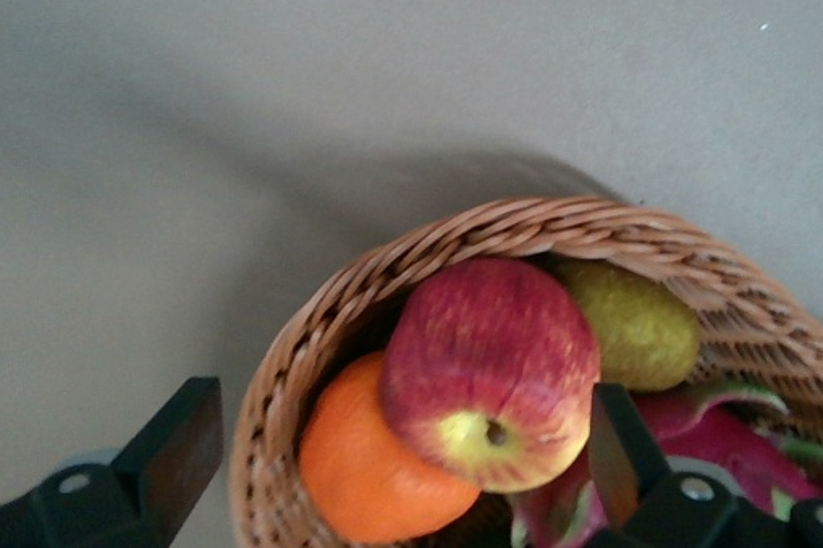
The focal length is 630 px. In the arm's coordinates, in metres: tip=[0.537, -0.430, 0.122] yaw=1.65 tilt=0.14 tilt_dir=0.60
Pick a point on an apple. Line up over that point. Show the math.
Apple: pixel (490, 375)
Where the gripper would land: (406, 374)
Gap right in the picture ≈ 0.024 m
Gap up in the picture ≈ 0.003 m
Picture right, in the arm's axes = (cos(yaw), sin(yaw)) = (cos(1.65), sin(1.65)) = (-0.079, 0.997)
Picture up, in the arm's axes = (-sin(yaw), cos(yaw)) = (-0.997, -0.079)
Move = gap right × picture right + gap up × picture up = 0.024 × (-0.079, 0.997) + 0.003 × (-0.997, -0.079) = (-0.005, 0.024) m
Goal = tip + move = (0.537, -0.430) + (-0.005, 0.024) = (0.532, -0.406) m
Length of the move = √((-0.005)² + 0.024²) = 0.025 m
Lined up before the move (within 0.02 m)? 0.025 ≥ 0.02, so no
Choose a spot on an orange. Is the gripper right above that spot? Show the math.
Orange: pixel (371, 488)
Where the gripper would land: (406, 374)
Gap right in the picture ≈ -0.015 m
Gap up in the picture ≈ -0.058 m
Picture right, in the arm's axes = (cos(yaw), sin(yaw)) = (cos(1.65), sin(1.65)) = (-0.079, 0.997)
Picture up, in the arm's axes = (-sin(yaw), cos(yaw)) = (-0.997, -0.079)
Move = gap right × picture right + gap up × picture up = -0.015 × (-0.079, 0.997) + (-0.058) × (-0.997, -0.079) = (0.059, -0.010) m
Goal = tip + move = (0.537, -0.430) + (0.059, -0.010) = (0.596, -0.440) m
Length of the move = √(0.059² + (-0.010)²) = 0.060 m
Lined up (within 0.02 m)? 0.060 ≥ 0.02, so no
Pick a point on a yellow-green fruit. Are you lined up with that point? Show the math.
Yellow-green fruit: pixel (647, 332)
Where the gripper would land: (406, 374)
Gap right in the picture ≈ 0.089 m
Gap up in the picture ≈ -0.009 m (measured parallel to the ground, though from here the point appears above the landing spot)
Picture right, in the arm's axes = (cos(yaw), sin(yaw)) = (cos(1.65), sin(1.65)) = (-0.079, 0.997)
Picture up, in the arm's axes = (-sin(yaw), cos(yaw)) = (-0.997, -0.079)
Move = gap right × picture right + gap up × picture up = 0.089 × (-0.079, 0.997) + (-0.009) × (-0.997, -0.079) = (0.002, 0.089) m
Goal = tip + move = (0.537, -0.430) + (0.002, 0.089) = (0.539, -0.341) m
Length of the move = √(0.002² + 0.089²) = 0.089 m
Lined up (within 0.02 m)? 0.089 ≥ 0.02, so no
